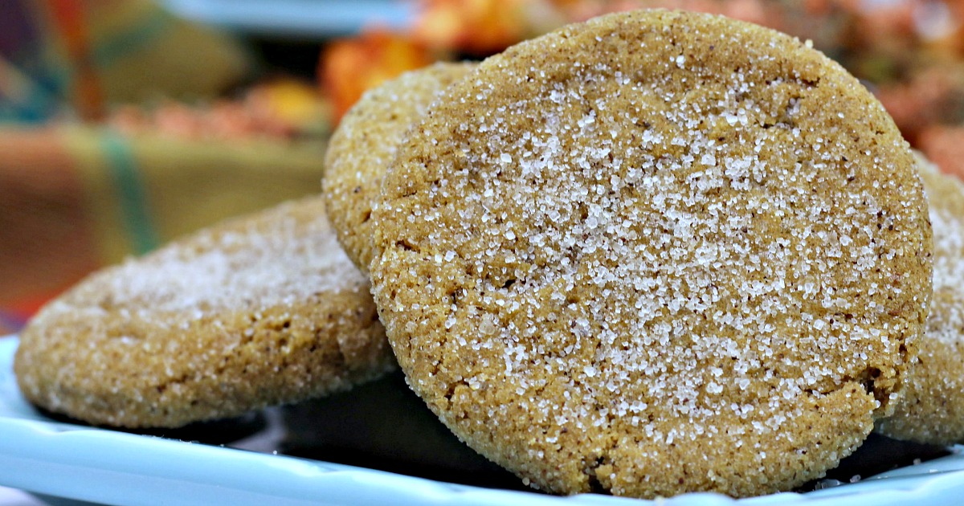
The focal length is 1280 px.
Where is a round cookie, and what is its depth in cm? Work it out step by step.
Position in the image: (655, 257)
Edge pixels: (374, 246), (929, 269)
Size in pixels = √((929 − 374)² + (269 − 246)²) = 555 px
Actual size ≈ 7.3 cm
Depth = focal length × actual size / size in pixels = 1280 × 7.3 / 555 = 16.8 cm
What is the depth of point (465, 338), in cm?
16.6
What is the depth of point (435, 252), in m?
0.168
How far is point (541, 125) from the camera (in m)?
0.171
